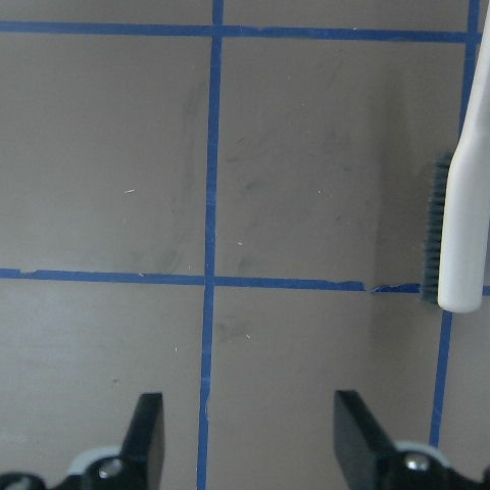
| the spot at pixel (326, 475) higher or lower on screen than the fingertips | lower |
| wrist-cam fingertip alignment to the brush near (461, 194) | right: 19 cm, up: 8 cm |
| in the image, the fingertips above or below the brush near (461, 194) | below |
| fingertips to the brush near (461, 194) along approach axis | 25 cm |
